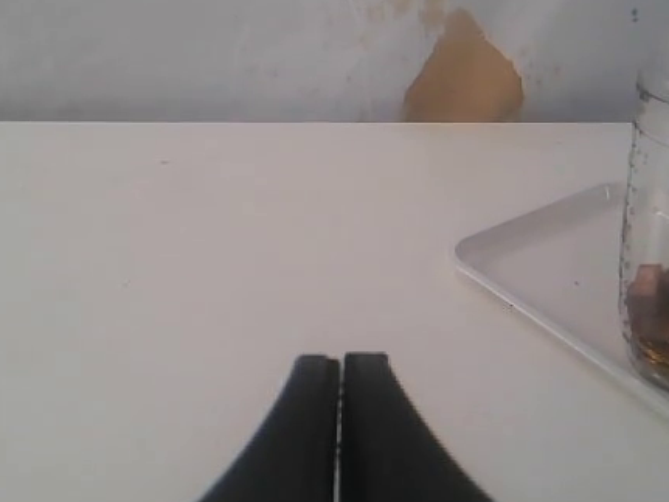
<question>Depth reading at the point at [0, 313]?
A: 102.8 centimetres
B: 48.2 centimetres</question>
<answer>B</answer>
<question>Depth reading at the point at [218, 120]?
A: 77.5 centimetres
B: 47.0 centimetres</question>
<answer>A</answer>
<question>Depth reading at the point at [171, 157]?
A: 68.0 centimetres
B: 32.7 centimetres</question>
<answer>A</answer>
<question>Depth reading at the point at [104, 185]?
A: 63.8 centimetres
B: 90.6 centimetres</question>
<answer>A</answer>
<question>Depth reading at the point at [242, 244]?
A: 54.2 centimetres
B: 77.3 centimetres
C: 38.0 centimetres
D: 110.3 centimetres</question>
<answer>A</answer>
<question>Depth reading at the point at [648, 431]?
A: 8.0 centimetres
B: 13.3 centimetres
C: 22.3 centimetres
D: 37.2 centimetres</question>
<answer>D</answer>
<question>Judging from the image, how far is the point at [171, 157] from the point at [648, 431]?
A: 98.9 centimetres
B: 45.8 centimetres</question>
<answer>B</answer>
<question>what is distance between the point at [104, 185] and the point at [242, 244]
A: 37.1 centimetres
B: 16.7 centimetres
C: 24.9 centimetres</question>
<answer>B</answer>
